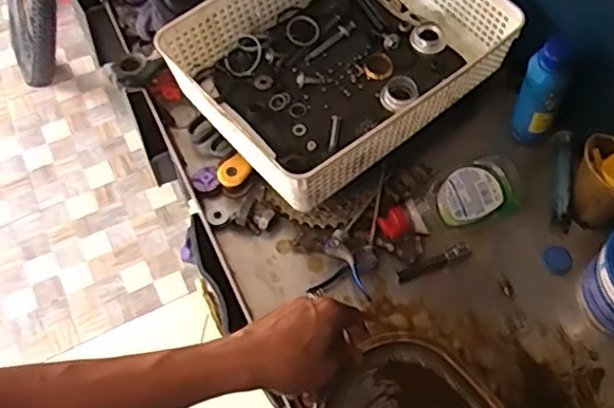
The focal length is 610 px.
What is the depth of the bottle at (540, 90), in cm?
67.3
